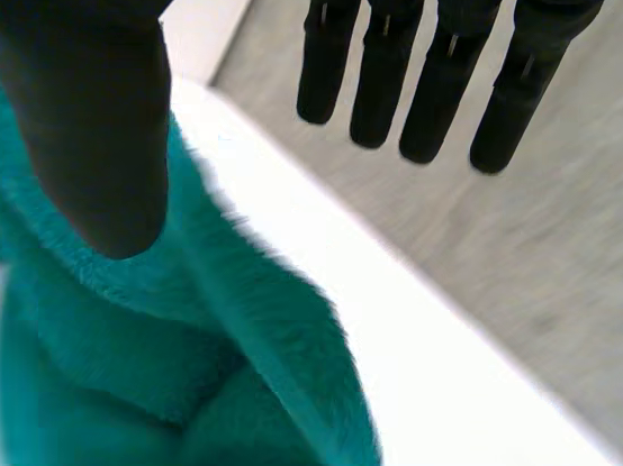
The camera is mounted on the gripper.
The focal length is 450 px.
Estimate depth: the point at (583, 352). [centimetres] Number only. 57.5
Estimate depth: the point at (199, 49). [centimetres] Number only. 88.0
Estimate depth: the point at (545, 185). [centimetres] Number only. 59.4
Estimate depth: the point at (463, 221). [centimetres] Number only. 66.0
Estimate depth: the point at (585, 83). [centimetres] Number only. 56.4
Estimate depth: the point at (503, 236). [centimetres] Number only. 62.8
